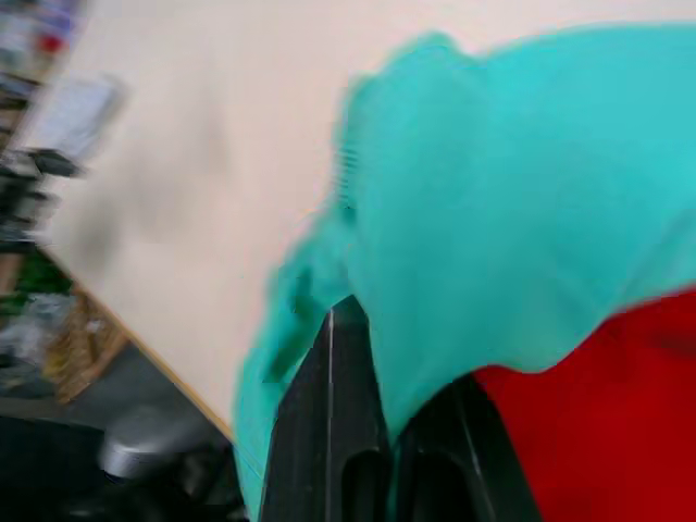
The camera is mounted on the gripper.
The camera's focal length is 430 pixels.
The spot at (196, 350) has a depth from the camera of 36.6 cm.
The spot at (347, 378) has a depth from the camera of 6.5 cm.
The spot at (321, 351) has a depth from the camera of 6.9 cm.
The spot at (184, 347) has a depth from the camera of 37.5 cm.
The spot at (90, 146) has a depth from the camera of 57.5 cm.
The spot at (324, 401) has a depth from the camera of 6.2 cm.
